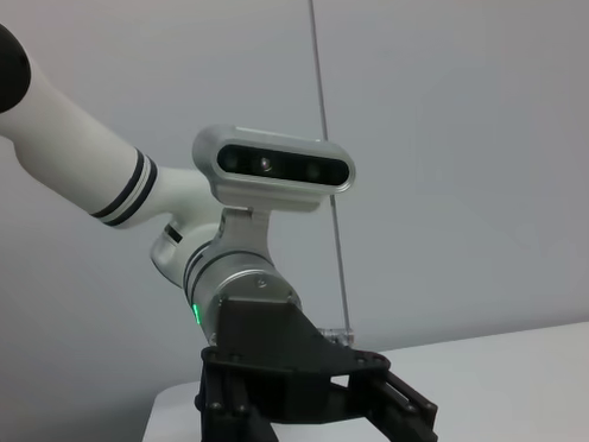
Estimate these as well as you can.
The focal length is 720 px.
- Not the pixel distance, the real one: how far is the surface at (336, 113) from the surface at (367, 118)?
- My estimate is 3.5 centimeters.
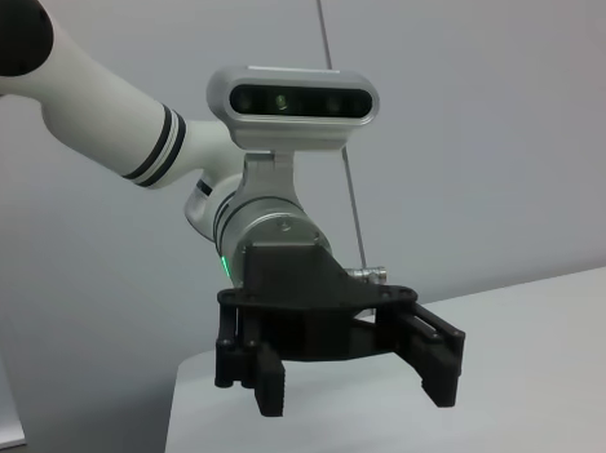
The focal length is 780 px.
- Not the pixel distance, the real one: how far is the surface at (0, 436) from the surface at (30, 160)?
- My estimate is 143.5 centimeters.
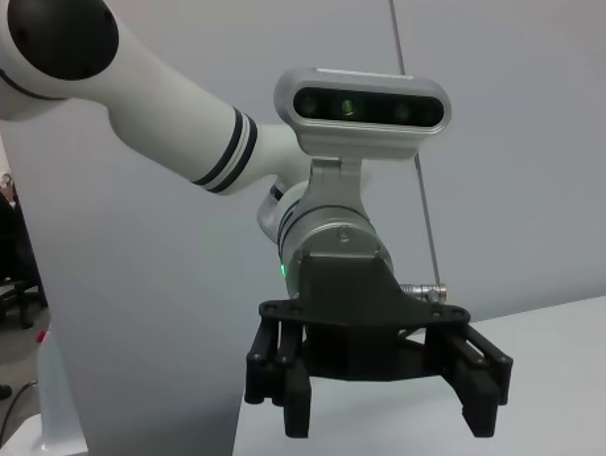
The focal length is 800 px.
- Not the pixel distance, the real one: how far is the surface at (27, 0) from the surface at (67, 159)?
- My estimate is 41.2 centimeters.
